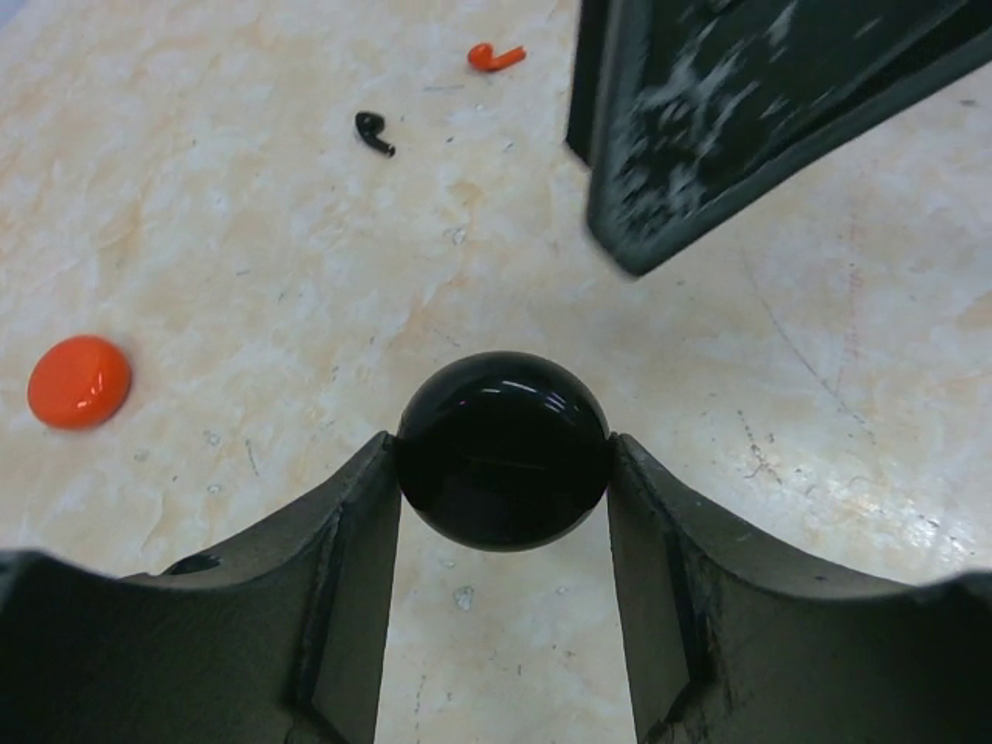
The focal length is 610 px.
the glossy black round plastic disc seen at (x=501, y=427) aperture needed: 0.05 meters.
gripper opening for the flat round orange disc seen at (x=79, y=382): 0.05 meters.
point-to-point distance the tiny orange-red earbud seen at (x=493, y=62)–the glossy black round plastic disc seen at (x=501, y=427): 0.28 meters.
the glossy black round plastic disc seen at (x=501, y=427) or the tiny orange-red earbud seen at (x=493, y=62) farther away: The tiny orange-red earbud.
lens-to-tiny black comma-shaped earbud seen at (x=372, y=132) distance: 0.34 meters.
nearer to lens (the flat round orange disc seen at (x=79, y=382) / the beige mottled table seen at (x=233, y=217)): The flat round orange disc.
